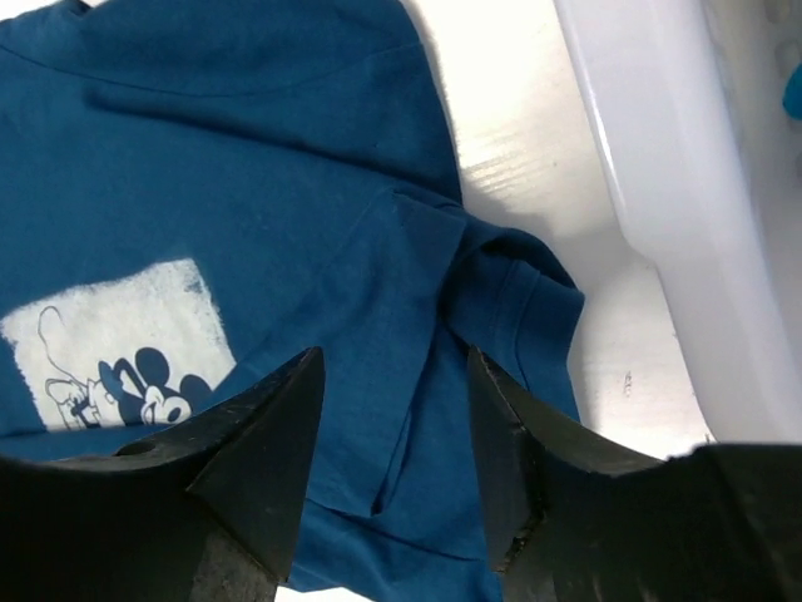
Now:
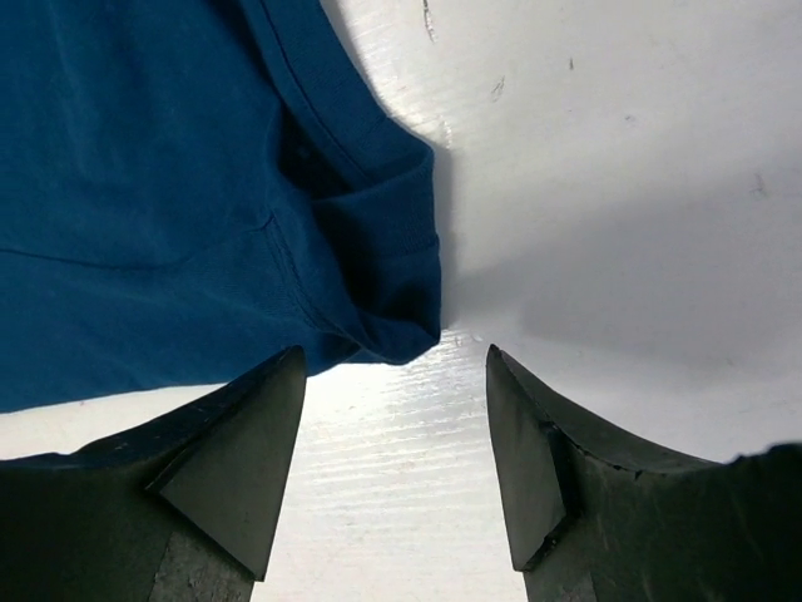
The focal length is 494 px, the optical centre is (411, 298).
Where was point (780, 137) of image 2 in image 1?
out of view
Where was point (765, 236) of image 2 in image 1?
out of view
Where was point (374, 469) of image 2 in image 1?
out of view
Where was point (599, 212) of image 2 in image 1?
out of view
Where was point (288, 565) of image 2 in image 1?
out of view
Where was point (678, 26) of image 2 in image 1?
out of view
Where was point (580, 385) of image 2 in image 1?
out of view
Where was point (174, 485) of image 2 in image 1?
on the gripper
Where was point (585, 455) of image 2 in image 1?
on the gripper
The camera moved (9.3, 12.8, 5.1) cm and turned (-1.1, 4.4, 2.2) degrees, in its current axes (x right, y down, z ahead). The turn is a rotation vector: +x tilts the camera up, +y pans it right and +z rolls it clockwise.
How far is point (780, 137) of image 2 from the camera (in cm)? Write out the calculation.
In image 1: out of view, so can't triangulate
Estimated depth ≈ 12.6 cm
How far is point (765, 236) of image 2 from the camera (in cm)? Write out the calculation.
In image 1: out of view, so can't triangulate
Estimated depth ≈ 13.5 cm
